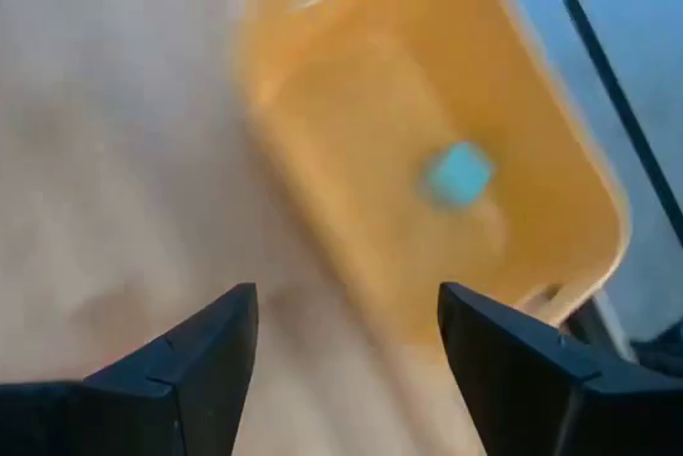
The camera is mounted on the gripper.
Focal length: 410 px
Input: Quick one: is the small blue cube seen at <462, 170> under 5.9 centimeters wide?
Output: yes
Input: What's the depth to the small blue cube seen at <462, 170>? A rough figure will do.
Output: approx. 25 centimeters
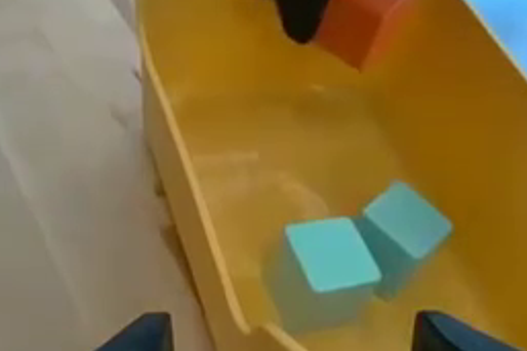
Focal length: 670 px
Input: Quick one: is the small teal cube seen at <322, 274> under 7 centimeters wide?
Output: yes
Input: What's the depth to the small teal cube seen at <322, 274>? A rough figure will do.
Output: approx. 24 centimeters
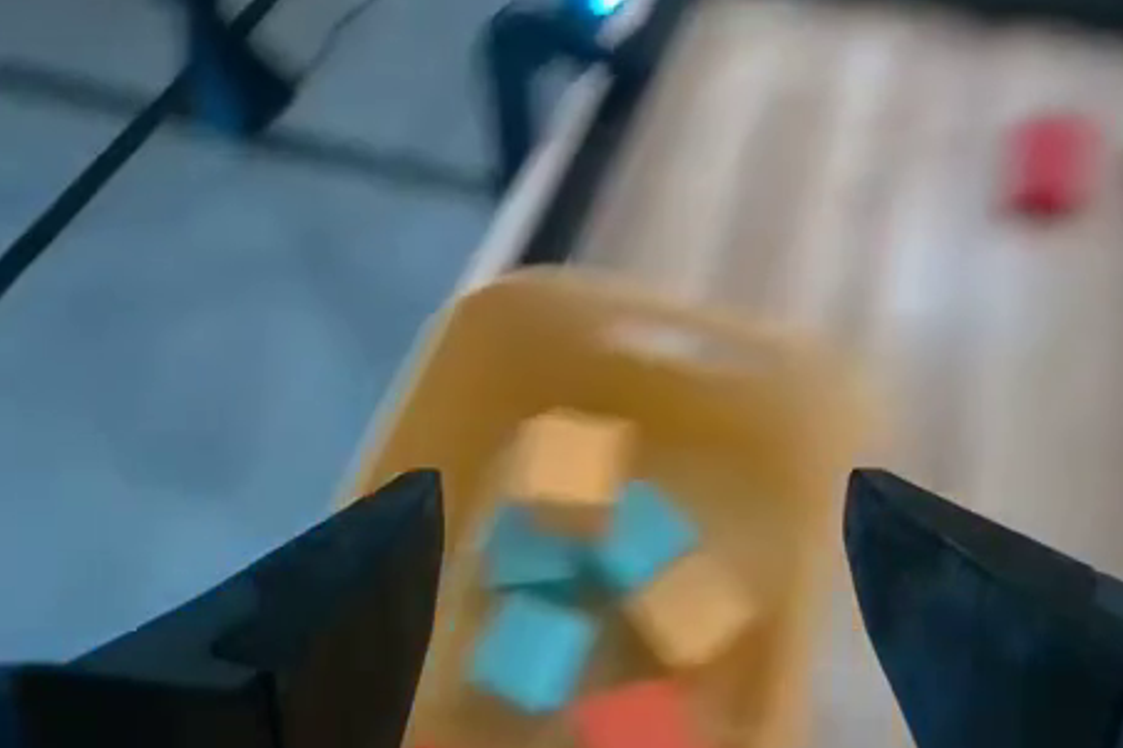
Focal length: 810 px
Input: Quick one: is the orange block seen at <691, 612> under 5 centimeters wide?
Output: yes
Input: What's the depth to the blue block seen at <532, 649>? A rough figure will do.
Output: approx. 24 centimeters
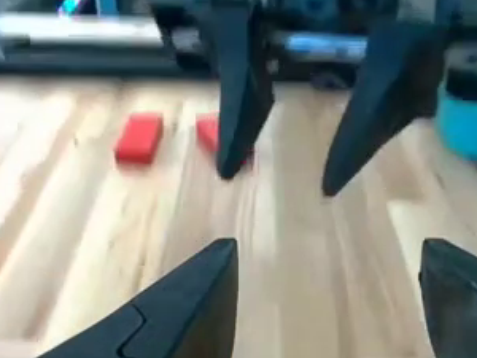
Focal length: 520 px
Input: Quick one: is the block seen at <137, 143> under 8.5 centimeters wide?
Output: yes
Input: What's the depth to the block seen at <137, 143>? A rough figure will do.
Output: approx. 43 centimeters
